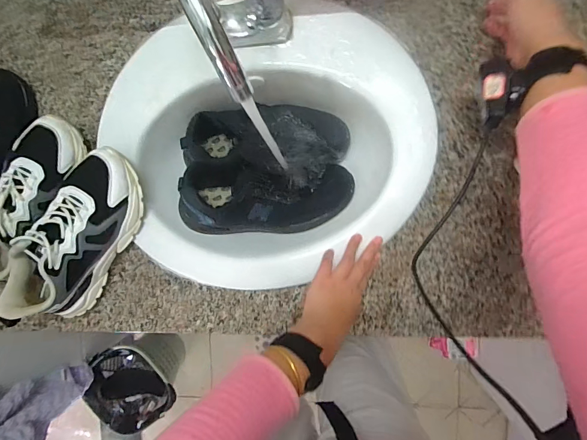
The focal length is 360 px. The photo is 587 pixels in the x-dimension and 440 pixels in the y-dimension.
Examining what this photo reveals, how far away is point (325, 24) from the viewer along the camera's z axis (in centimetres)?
50.9

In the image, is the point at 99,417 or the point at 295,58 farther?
the point at 99,417

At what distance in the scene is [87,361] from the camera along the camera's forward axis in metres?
1.138

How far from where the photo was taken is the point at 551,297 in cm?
27.5

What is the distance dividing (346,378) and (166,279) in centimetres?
38.5

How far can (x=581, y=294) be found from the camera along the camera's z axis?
0.809 ft

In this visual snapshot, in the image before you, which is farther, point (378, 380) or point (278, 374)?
point (378, 380)

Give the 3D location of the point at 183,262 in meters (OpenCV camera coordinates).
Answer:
(-0.186, 0.071, 0.596)

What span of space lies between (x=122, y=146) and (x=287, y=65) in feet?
0.932

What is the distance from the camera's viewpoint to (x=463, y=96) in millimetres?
525

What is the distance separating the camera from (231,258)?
0.626 metres

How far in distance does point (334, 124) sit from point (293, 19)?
0.164m

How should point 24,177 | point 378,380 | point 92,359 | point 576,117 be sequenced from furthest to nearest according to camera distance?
point 92,359 → point 378,380 → point 24,177 → point 576,117

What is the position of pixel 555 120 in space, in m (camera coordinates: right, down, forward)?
(0.233, -0.089, 0.333)

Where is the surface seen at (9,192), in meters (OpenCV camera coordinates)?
(-0.395, -0.039, 0.483)

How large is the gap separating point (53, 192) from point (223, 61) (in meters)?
0.364

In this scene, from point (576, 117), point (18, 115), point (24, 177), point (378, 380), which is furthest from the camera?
point (378, 380)

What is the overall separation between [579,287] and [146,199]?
1.770 ft

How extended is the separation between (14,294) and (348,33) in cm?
59.5

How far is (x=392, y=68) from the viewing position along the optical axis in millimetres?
514

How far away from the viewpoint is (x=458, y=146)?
53.4cm

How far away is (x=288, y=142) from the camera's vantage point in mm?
604

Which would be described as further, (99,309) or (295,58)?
(99,309)
